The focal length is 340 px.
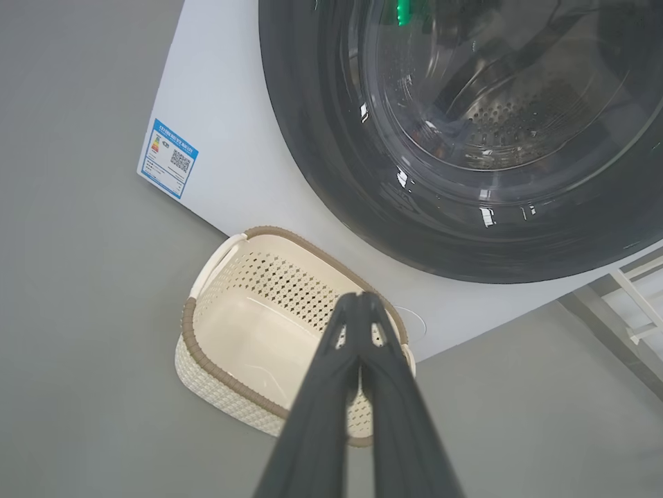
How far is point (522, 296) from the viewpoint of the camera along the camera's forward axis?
46.4 centimetres

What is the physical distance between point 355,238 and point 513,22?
0.308m

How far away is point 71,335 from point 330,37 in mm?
418

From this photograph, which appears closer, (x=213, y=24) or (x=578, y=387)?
(x=213, y=24)

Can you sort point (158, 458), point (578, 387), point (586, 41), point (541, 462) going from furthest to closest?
1. point (578, 387)
2. point (541, 462)
3. point (158, 458)
4. point (586, 41)

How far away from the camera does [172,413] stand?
0.410 metres

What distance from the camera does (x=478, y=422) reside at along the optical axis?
667 mm

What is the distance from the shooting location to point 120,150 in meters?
0.562

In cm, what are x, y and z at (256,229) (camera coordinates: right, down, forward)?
(-10.0, -2.6, 46.9)

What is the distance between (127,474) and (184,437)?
62mm

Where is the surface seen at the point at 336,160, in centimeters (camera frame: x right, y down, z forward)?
(0.5, -9.6, 37.3)

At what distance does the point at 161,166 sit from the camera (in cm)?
51.1

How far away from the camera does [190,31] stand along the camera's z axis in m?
0.367

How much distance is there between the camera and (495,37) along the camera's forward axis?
0.293 metres

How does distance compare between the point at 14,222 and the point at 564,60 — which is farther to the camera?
the point at 14,222

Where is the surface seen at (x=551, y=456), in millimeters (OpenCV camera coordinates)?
(502, 480, 731)

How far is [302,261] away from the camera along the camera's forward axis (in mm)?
504

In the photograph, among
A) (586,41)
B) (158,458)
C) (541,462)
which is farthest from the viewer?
(541,462)

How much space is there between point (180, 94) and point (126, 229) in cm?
20.7

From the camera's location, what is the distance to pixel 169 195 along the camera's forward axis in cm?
54.6

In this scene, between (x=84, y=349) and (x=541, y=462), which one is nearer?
(x=84, y=349)

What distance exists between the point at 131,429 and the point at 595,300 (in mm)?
1531

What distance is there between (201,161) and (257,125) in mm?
113
